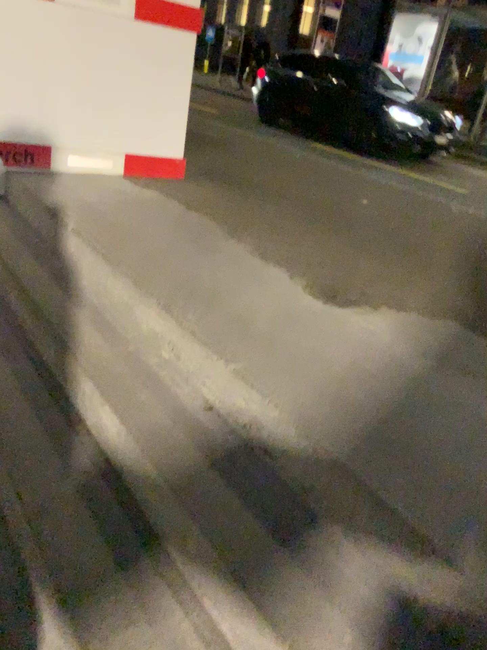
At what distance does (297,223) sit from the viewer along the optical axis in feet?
10.4

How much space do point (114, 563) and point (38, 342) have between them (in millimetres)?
1000

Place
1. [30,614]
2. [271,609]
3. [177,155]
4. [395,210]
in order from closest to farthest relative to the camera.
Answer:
[271,609] < [30,614] < [177,155] < [395,210]

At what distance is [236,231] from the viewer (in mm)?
2770

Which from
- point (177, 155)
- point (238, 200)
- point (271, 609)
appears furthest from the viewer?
point (177, 155)

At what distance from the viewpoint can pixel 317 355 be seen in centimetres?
169

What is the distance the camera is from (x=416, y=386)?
5.28ft

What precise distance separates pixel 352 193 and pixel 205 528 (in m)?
3.61

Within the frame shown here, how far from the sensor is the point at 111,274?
218cm

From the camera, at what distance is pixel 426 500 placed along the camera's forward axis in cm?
114

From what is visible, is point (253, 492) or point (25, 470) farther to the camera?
point (25, 470)

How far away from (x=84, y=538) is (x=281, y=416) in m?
0.58

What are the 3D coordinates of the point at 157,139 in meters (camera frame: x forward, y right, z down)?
(3.75, -0.60, -1.25)

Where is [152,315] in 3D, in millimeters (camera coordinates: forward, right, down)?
(1893, -319, -11)

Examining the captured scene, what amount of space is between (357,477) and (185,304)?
0.93 m

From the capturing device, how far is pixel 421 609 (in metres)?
1.05

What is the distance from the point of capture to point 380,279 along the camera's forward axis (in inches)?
97.0

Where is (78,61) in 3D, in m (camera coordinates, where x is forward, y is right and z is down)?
(3.26, -1.00, -1.56)

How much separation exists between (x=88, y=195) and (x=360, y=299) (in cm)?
155

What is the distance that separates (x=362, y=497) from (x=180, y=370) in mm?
715

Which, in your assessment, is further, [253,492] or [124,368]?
[124,368]

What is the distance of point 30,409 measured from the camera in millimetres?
1727

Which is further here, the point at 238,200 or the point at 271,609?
the point at 238,200
